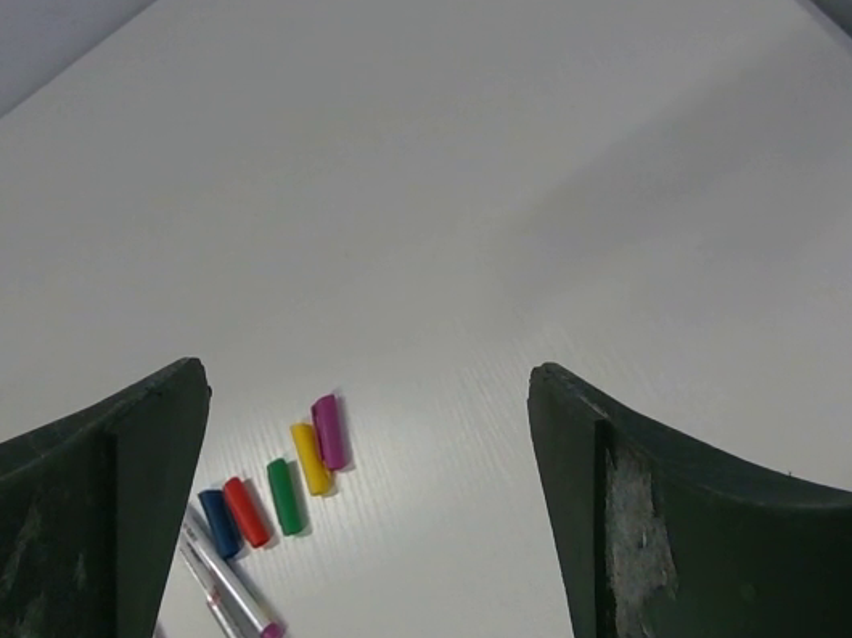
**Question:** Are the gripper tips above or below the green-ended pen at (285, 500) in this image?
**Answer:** above

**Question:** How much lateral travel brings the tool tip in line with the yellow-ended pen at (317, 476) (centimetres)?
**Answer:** left: 3.8

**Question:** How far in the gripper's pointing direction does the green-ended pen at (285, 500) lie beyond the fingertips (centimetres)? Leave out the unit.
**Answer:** 5.5

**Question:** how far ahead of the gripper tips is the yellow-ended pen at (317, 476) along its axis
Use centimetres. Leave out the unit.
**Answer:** 6.4

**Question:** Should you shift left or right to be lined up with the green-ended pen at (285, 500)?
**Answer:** left

